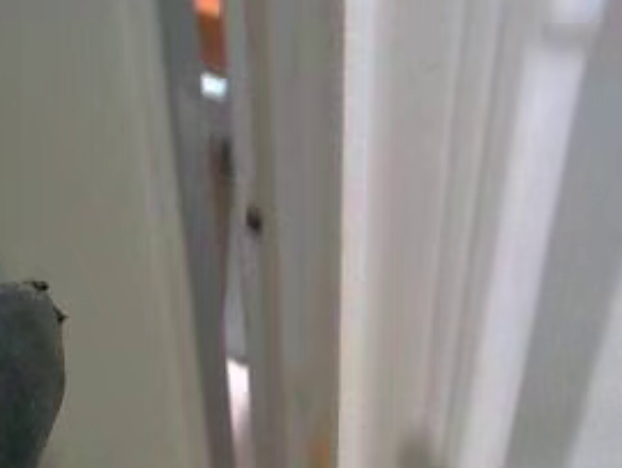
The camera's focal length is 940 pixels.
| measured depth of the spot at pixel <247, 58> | 26.5 centimetres. |
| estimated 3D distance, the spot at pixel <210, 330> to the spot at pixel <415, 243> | 11.9 centimetres. |
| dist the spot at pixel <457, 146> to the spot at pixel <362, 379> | 12.7 centimetres. |
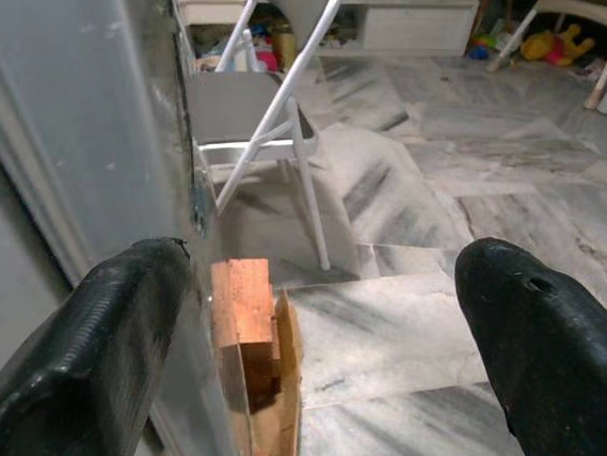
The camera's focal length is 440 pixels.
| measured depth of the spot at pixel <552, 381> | 6.7 centimetres. |
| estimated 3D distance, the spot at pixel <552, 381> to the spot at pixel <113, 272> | 7.4 centimetres. |
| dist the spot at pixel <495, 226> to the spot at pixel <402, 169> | 36.0 centimetres. |
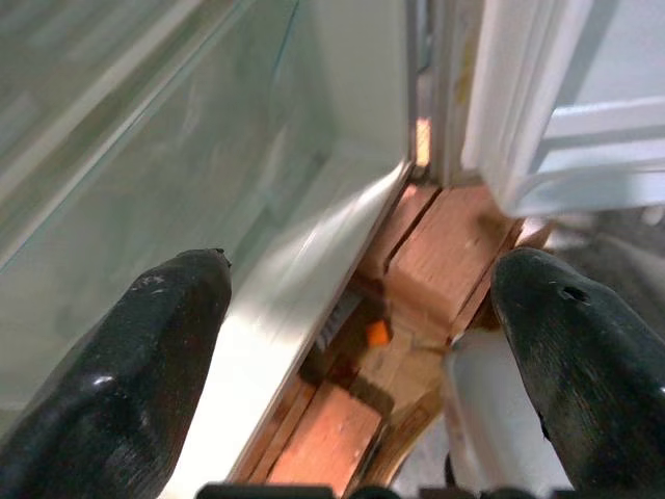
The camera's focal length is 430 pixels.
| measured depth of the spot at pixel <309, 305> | 40.9 centimetres. |
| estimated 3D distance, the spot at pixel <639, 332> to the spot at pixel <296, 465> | 53.0 centimetres. |
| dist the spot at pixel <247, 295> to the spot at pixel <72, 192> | 21.7 centimetres. |
